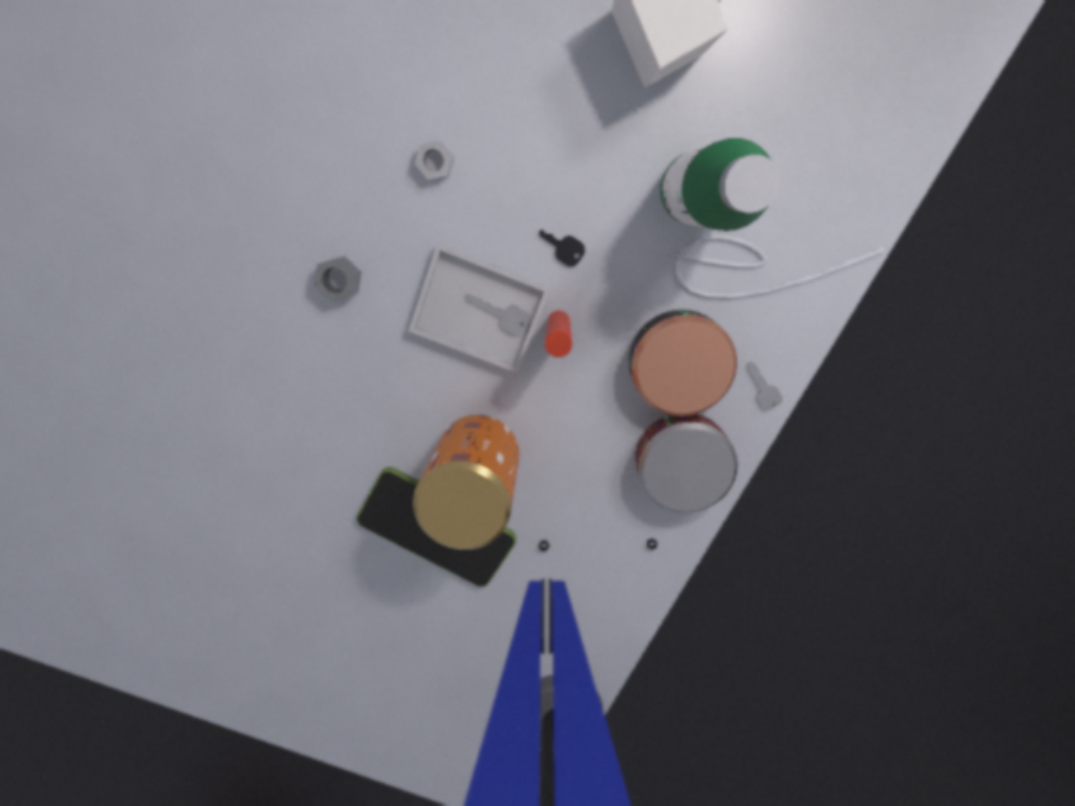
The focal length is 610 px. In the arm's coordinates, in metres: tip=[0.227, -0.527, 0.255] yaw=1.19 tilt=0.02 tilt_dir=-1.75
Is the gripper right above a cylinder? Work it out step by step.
Cylinder: pixel (558, 334)
Spot straight below the gripper: (555, 334)
Gap right in the image ≈ 0.002 m
Gap up in the image ≈ 0.000 m
Image right, in the arm's axes = (cos(yaw), sin(yaw)) = (cos(1.19), sin(1.19)) = (0.372, 0.928)
Image up, in the arm's axes = (-sin(yaw), cos(yaw)) = (-0.928, 0.372)
Move = gap right · image right + gap up · image up = 0.002 · (0.372, 0.928) + 0.000 · (-0.928, 0.372) = (0.001, 0.002) m
Target = tip + move = (0.227, -0.527) + (0.001, 0.002) = (0.228, -0.525) m
Length of the move = √(0.001² + 0.002²) = 0.002 m
Lined up (within 0.02 m)? 0.002 < 0.02, so yes
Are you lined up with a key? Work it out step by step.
Key: pixel (506, 314)
Spot straight below the gripper: (555, 334)
Gap right in the image ≈ -0.042 m
Gap up in the image ≈ -0.001 m
Image right, in the arm's axes = (cos(yaw), sin(yaw)) = (cos(1.19), sin(1.19)) = (0.372, 0.928)
Image up, in the arm's axes = (-sin(yaw), cos(yaw)) = (-0.928, 0.372)
Move = gap right · image right + gap up · image up = -0.042 · (0.372, 0.928) + (-0.001) · (-0.928, 0.372) = (-0.015, -0.039) m
Target = tip + move = (0.227, -0.527) + (-0.015, -0.039) = (0.212, -0.566) m
Length of the move = √((-0.015)² + (-0.039)²) = 0.042 m
Lined up (within 0.02 m)? 0.042 ≥ 0.02, so no
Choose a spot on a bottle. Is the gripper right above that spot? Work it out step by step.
Bottle: pixel (719, 185)
Spot straight below the gripper: (555, 334)
Gap right in the image ≈ 0.094 m
Gap up in the image ≈ 0.099 m
Image right, in the arm's axes = (cos(yaw), sin(yaw)) = (cos(1.19), sin(1.19)) = (0.372, 0.928)
Image up, in the arm's axes = (-sin(yaw), cos(yaw)) = (-0.928, 0.372)
Move = gap right · image right + gap up · image up = 0.094 · (0.372, 0.928) + 0.099 · (-0.928, 0.372) = (-0.057, 0.124) m
Target = tip + move = (0.227, -0.527) + (-0.057, 0.124) = (0.170, -0.403) m
Length of the move = √((-0.057)² + 0.124²) = 0.136 m
Lined up (within 0.02 m)? 0.136 ≥ 0.02, so no
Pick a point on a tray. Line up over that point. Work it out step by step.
Tray: pixel (471, 321)
Spot straight below the gripper: (555, 334)
Gap right in the image ≈ -0.071 m
Gap up in the image ≈ -0.007 m (as if seen from straight overhead; perspective puts the point's pixel above the landing spot)
Image right, in the arm's axes = (cos(yaw), sin(yaw)) = (cos(1.19), sin(1.19)) = (0.372, 0.928)
Image up, in the arm's axes = (-sin(yaw), cos(yaw)) = (-0.928, 0.372)
Move = gap right · image right + gap up · image up = -0.071 · (0.372, 0.928) + (-0.007) · (-0.928, 0.372) = (-0.020, -0.068) m
Target = tip + move = (0.227, -0.527) + (-0.020, -0.068) = (0.207, -0.595) m
Length of the move = √((-0.020)² + (-0.068)²) = 0.071 m
Lined up before the move (within 0.02 m)? 0.071 ≥ 0.02, so no
